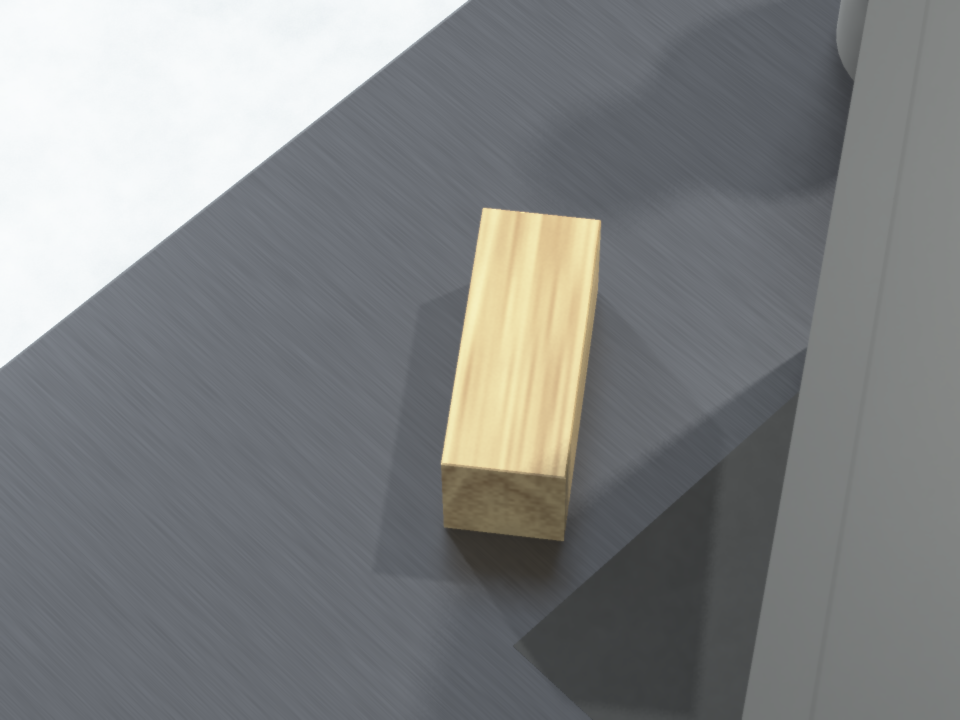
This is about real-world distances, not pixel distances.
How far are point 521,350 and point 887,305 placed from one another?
0.205m

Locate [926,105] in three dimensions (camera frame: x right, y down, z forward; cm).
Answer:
(9.8, -5.6, 61.7)

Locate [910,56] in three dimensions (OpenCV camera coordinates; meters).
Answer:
(0.095, -0.067, 0.623)

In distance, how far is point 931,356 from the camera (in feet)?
1.913

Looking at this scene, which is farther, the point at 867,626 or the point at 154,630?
the point at 154,630

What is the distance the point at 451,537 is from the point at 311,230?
0.370 feet

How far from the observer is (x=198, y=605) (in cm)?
78.2

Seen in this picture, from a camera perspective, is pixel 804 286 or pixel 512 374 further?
pixel 804 286

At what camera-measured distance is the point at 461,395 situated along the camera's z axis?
2.536 ft

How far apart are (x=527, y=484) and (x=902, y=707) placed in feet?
0.773

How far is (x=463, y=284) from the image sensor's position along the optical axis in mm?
836

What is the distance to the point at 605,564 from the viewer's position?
2.581 feet

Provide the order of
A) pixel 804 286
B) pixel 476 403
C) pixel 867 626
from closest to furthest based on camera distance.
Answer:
pixel 867 626
pixel 476 403
pixel 804 286

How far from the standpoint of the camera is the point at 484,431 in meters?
0.767

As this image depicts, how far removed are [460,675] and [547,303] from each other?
0.107 metres

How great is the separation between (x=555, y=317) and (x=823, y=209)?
0.109 m

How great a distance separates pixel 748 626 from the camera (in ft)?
2.547

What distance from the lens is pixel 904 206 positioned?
60.3 centimetres

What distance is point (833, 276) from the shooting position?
0.593 meters

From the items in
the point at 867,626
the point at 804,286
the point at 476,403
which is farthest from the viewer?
the point at 804,286

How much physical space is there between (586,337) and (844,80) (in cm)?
14.2

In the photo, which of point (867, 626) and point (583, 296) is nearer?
point (867, 626)

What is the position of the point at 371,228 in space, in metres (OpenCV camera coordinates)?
(-0.033, -0.040, 0.847)
